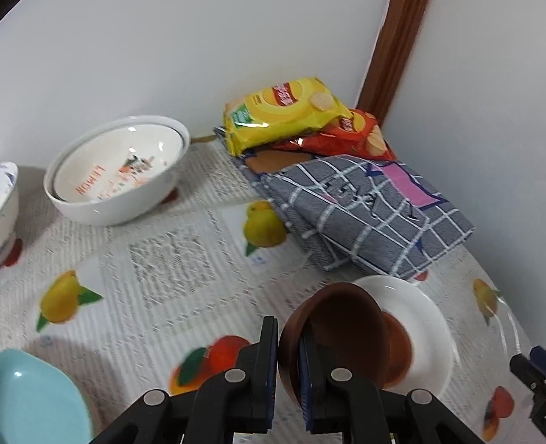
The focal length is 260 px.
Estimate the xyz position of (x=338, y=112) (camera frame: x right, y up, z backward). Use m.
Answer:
(0.092, 0.163, -0.352)

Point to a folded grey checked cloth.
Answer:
(366, 214)

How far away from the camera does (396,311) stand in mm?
213

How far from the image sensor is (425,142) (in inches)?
19.46

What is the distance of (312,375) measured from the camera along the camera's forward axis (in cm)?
6.9

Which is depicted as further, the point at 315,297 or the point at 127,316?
the point at 127,316

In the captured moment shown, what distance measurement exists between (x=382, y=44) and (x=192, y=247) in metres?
0.568

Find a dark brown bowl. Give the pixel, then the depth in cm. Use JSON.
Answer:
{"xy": [345, 337], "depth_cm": 12.7}

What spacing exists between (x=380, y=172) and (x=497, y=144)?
28.0 centimetres

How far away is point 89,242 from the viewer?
255 mm

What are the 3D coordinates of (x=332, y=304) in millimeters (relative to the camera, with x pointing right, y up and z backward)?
(31, -42, -127)

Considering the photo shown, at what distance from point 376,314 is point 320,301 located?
36 millimetres

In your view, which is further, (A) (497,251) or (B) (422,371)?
(A) (497,251)

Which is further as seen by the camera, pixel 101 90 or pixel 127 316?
pixel 101 90

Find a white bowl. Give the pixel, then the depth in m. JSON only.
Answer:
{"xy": [425, 329], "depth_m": 0.196}

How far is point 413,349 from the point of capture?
19.7 cm

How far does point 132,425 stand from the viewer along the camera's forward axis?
1.79 inches

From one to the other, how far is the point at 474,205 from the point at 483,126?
169 millimetres

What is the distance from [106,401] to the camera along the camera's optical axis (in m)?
0.148

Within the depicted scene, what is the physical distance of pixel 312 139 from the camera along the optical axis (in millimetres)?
398
